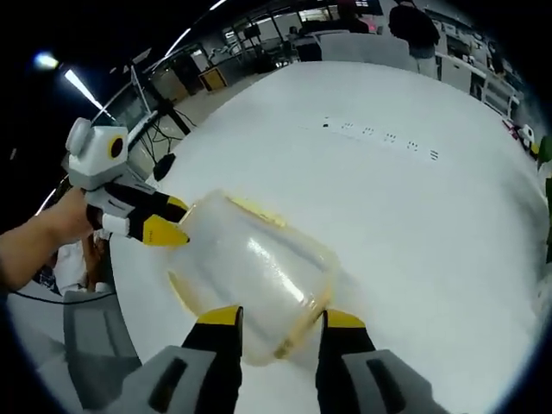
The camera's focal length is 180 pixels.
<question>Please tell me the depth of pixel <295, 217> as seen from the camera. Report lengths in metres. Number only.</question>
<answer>0.242</answer>
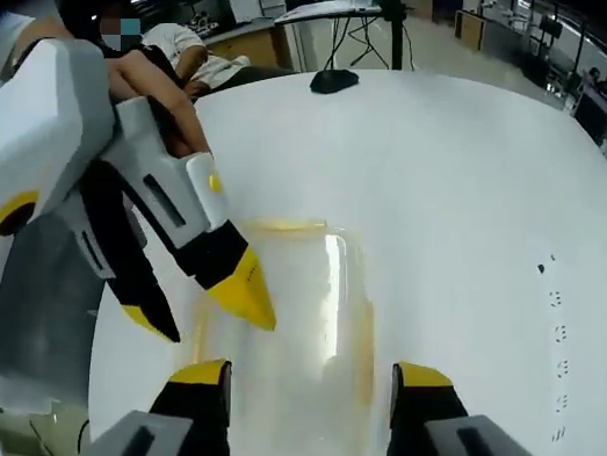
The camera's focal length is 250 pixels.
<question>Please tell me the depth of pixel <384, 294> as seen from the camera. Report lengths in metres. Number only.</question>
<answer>0.209</answer>
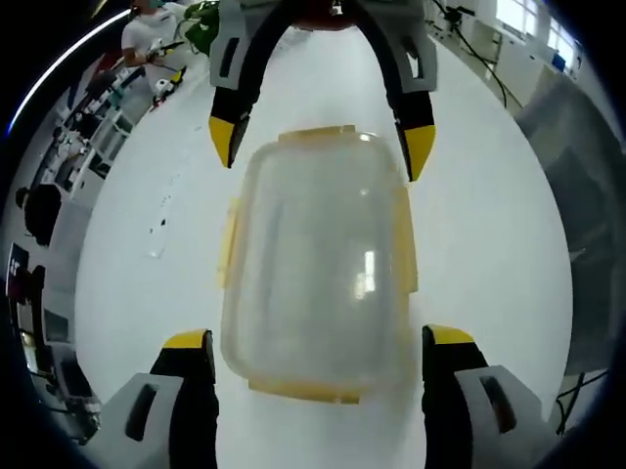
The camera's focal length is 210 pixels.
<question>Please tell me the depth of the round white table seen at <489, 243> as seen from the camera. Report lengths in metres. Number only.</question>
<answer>0.154</answer>
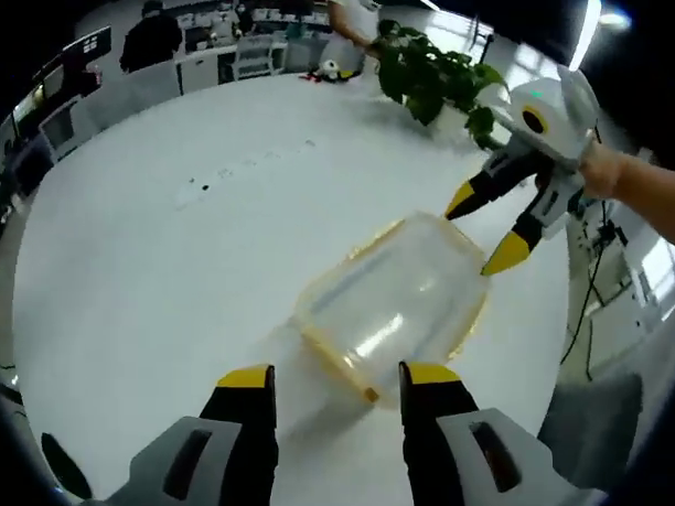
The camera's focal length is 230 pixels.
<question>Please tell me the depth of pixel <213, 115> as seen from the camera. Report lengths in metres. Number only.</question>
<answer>0.435</answer>
